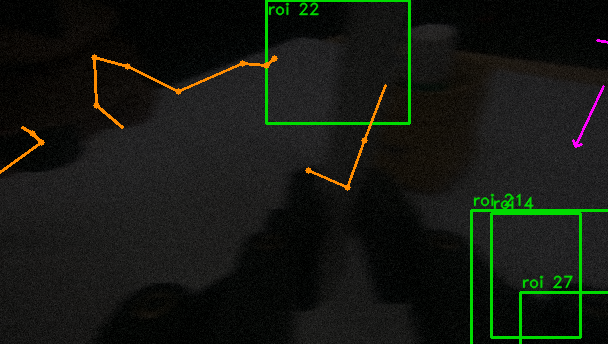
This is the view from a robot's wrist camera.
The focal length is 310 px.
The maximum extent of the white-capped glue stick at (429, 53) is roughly 36 millimetres.
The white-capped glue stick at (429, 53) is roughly 24 millimetres across.
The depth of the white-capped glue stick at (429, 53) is 168 millimetres.
